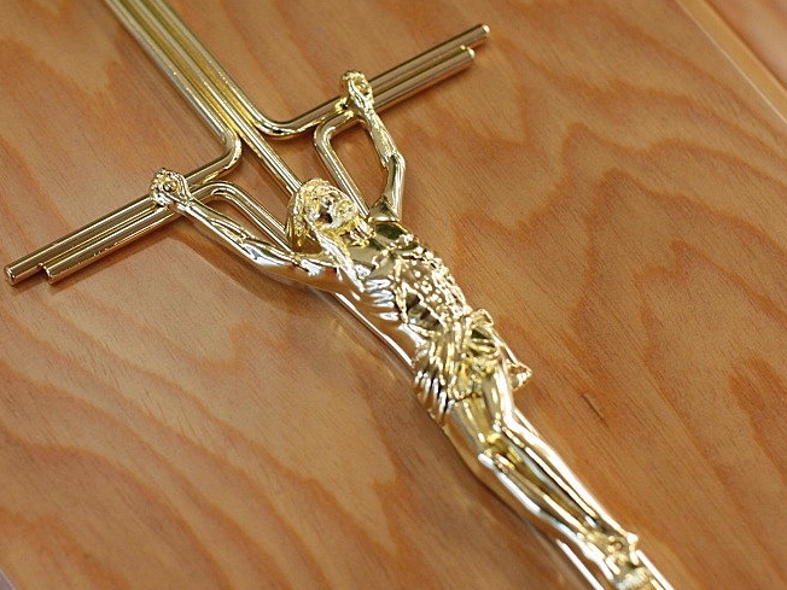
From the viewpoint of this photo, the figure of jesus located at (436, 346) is 21.6 inches away.
